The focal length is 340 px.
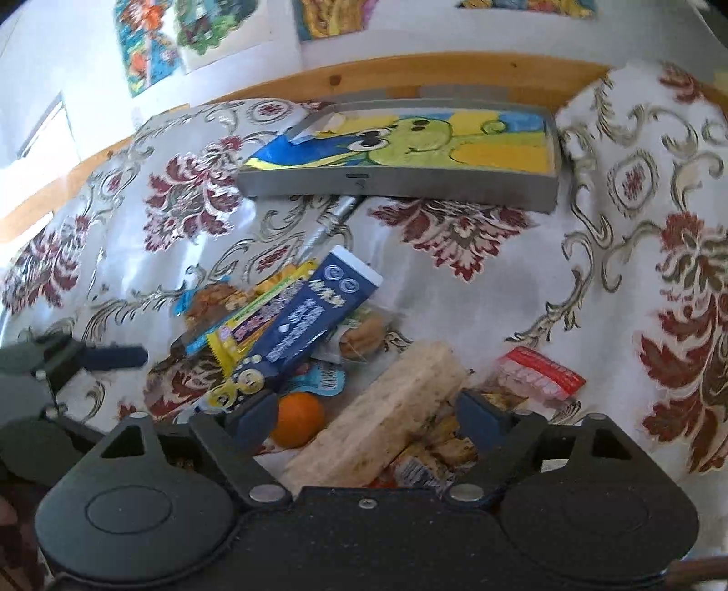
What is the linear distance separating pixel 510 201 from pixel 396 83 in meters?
0.338

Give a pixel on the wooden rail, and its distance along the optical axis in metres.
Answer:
(409,75), 0.437 metres

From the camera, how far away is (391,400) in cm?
17.9

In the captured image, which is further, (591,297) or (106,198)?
(106,198)

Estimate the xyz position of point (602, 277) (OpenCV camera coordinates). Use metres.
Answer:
(0.186, -0.028, 0.223)

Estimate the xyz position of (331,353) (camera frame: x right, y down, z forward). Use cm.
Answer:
(-2.6, 2.8, 23.5)

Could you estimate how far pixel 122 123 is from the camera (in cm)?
70.7

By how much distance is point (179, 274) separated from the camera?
339mm

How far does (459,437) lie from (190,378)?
221mm

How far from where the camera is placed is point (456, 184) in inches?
10.82

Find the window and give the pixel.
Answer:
(45, 127)

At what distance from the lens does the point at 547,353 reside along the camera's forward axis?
21.2 cm

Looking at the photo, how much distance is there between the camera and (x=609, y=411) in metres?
0.140

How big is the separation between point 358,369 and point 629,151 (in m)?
0.334

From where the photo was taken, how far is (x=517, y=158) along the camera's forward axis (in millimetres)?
338

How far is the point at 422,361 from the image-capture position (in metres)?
0.195

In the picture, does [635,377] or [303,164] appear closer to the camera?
[635,377]

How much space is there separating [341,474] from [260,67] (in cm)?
72.6

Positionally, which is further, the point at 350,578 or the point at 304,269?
the point at 304,269
